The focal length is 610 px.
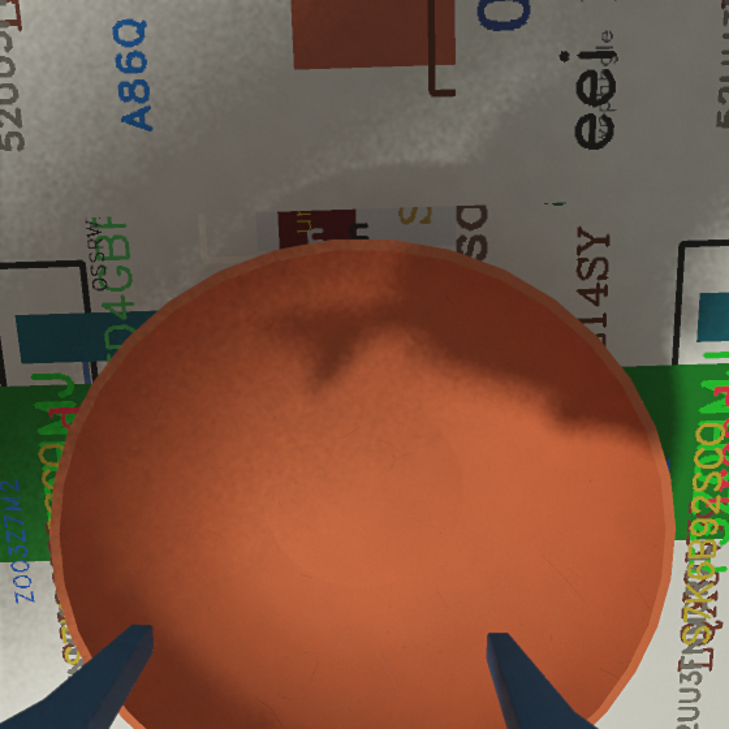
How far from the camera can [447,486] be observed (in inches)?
9.22

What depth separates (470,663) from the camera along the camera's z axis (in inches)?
9.04

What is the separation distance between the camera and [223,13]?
0.683 feet

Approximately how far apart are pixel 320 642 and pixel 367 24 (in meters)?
0.227

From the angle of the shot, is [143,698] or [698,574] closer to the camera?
[143,698]

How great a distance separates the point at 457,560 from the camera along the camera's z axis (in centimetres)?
23.9

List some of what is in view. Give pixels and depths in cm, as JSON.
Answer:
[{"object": "bowl", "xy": [362, 496], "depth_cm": 23.5}]

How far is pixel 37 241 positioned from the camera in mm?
221

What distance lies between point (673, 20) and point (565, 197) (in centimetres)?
6.8

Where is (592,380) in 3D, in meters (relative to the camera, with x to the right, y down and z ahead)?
(0.071, 0.005, 0.189)

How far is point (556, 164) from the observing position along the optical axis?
0.218 metres

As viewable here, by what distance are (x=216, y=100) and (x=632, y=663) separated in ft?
0.758

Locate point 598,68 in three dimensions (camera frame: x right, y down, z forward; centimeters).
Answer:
(8.1, -10.2, 21.2)

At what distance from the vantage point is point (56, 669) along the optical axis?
251 millimetres

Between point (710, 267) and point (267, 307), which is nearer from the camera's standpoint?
point (267, 307)

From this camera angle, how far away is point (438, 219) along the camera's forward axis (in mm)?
221

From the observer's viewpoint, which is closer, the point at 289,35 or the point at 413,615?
the point at 289,35

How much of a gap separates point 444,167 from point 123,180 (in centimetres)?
11.4
